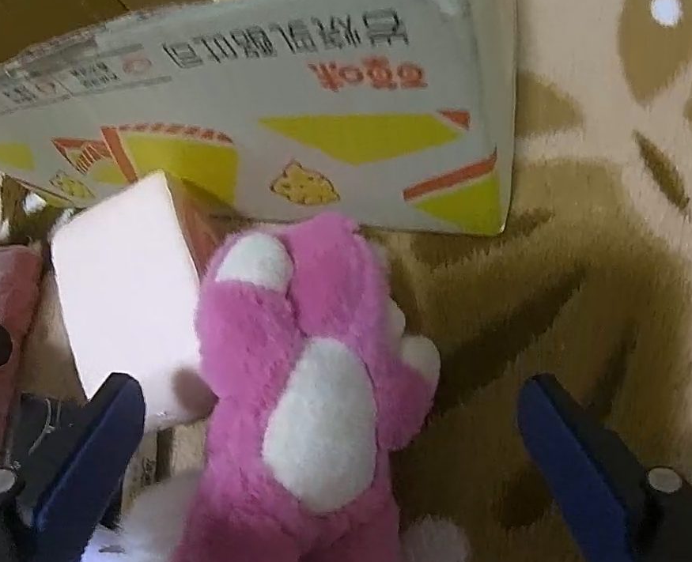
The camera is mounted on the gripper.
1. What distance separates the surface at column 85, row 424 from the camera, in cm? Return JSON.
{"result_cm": 8.3}
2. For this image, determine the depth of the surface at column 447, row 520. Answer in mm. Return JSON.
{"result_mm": 133}
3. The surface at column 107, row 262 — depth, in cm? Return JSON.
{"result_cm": 14.1}
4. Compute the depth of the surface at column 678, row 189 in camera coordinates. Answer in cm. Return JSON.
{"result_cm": 14.2}
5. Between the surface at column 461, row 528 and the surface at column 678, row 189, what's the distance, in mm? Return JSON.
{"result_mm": 135}
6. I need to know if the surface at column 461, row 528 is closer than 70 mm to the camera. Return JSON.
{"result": false}
